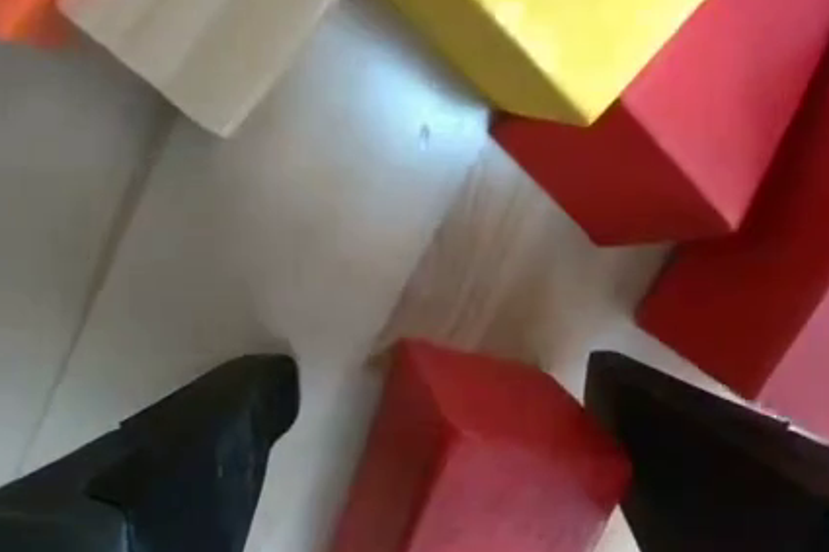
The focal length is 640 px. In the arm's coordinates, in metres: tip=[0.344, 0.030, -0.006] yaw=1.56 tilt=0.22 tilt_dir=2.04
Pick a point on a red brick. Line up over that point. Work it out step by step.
Red brick: at (473, 482)
Going straight down, the gripper lands at: (439, 380)
Offset right in the picture ≈ -0.004 m
Offset up in the picture ≈ -0.001 m
Picture right, in the arm's axes = (cos(yaw), sin(yaw)) = (cos(1.56), sin(1.56)) = (0.011, 1.000)
Picture up, in the arm's axes = (-sin(yaw), cos(yaw)) = (-1.000, 0.011)
Move = offset right × picture right + offset up × picture up = -0.004 × (0.011, 1.000) + (-0.001) × (-1.000, 0.011) = (0.001, -0.004) m
Target = tip + move = (0.344, 0.030) + (0.001, -0.004) = (0.345, 0.026) m
Distance to move = √(0.001² + (-0.004)²) = 0.004 m
Already lined up (within 0.02 m)? 0.004 < 0.02, so yes
